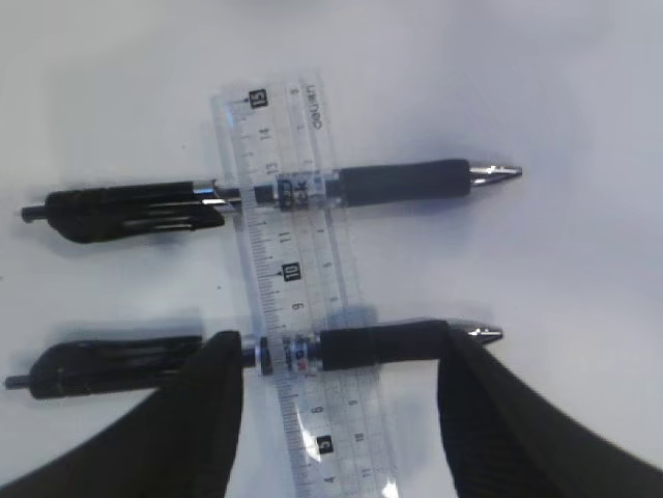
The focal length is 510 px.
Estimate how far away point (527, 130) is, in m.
0.156
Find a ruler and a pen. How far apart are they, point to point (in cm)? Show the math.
Ruler: pixel (272, 125), depth ≈ 14.7 cm
Pen: pixel (93, 215), depth ≈ 14.8 cm
Offset in the image plane ≈ 5.8 cm
Depth offset = 14.8 - 14.7 = 0.1 cm
Total distance = √(offset in the image plane² + depth offset²) = √(5.8² + 0.1²) = 5.8 cm
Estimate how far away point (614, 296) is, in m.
0.157
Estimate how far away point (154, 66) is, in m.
0.155
